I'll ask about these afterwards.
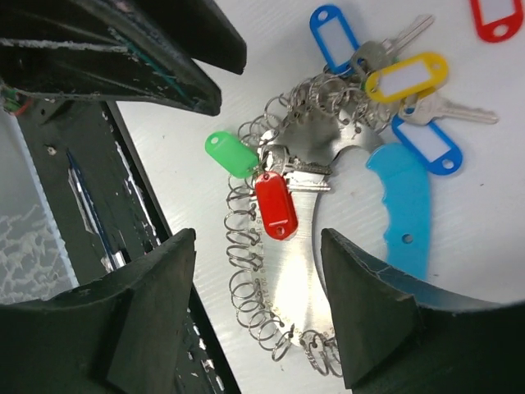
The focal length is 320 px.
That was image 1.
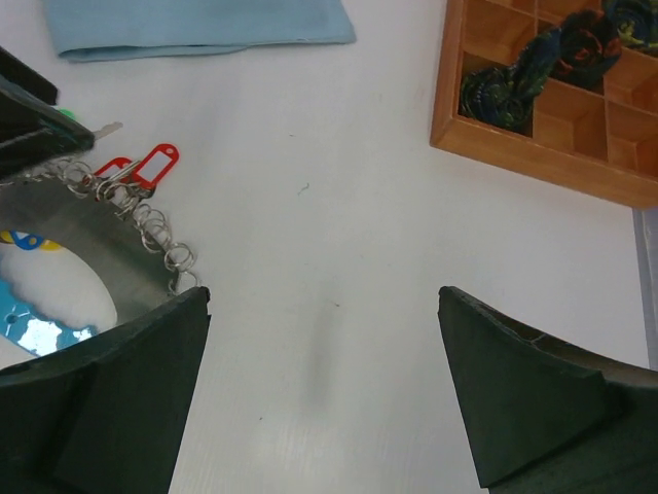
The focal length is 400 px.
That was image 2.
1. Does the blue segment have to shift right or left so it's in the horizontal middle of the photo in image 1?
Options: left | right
left
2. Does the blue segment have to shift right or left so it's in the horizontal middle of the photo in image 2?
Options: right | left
right
